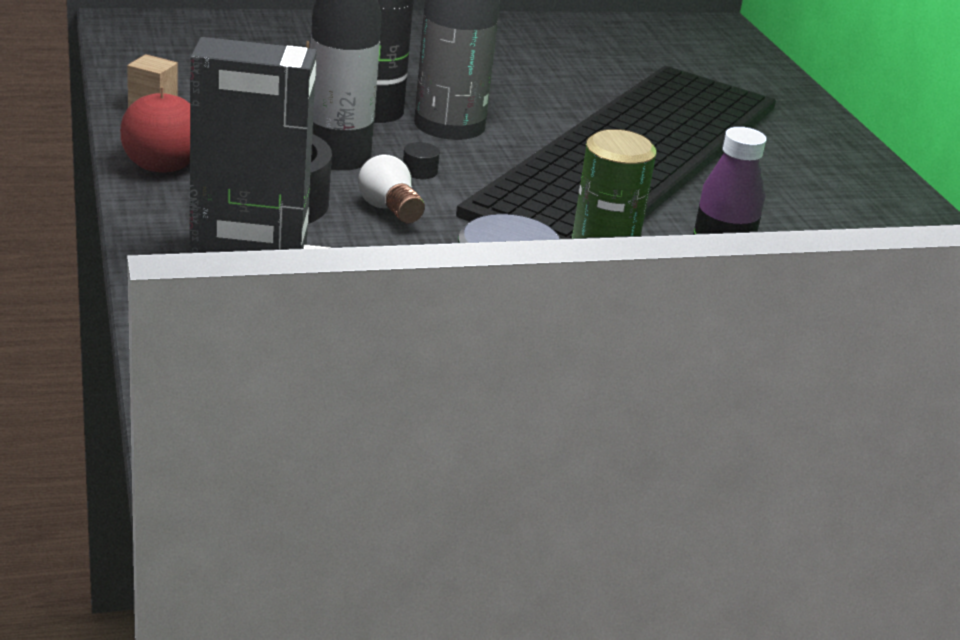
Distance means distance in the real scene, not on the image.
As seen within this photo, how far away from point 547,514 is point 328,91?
2.180 ft

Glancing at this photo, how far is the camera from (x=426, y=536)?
0.722 meters

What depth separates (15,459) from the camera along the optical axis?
2333 millimetres

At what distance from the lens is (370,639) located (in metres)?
0.748

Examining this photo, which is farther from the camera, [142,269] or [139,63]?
[139,63]

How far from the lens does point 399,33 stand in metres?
1.400

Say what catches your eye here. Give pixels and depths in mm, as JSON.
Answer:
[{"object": "box", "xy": [250, 145], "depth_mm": 1132}, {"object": "keyboard", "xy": [646, 109], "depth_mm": 1495}]

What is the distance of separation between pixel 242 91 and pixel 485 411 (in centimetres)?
50.2

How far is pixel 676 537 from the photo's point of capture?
76.6 centimetres

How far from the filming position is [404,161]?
134.7 centimetres

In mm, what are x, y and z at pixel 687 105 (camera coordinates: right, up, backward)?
(210, 217, -1515)

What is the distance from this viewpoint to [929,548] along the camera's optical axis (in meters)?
0.822

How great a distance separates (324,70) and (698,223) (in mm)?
365

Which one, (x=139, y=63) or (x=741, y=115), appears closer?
(x=139, y=63)

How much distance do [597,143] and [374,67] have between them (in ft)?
0.896

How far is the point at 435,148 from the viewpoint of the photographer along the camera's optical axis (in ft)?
4.442

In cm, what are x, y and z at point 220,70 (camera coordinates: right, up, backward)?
(-19.1, 18.4, -110.1)

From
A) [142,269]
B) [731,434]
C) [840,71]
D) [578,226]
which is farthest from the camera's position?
[840,71]
